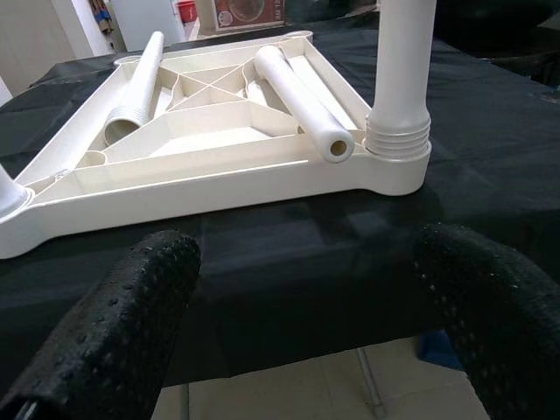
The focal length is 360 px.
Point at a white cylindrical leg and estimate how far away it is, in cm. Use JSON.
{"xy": [333, 140], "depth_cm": 24.7}
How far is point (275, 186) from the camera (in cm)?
29.8
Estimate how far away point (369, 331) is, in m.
0.292
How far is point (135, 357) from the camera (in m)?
0.064
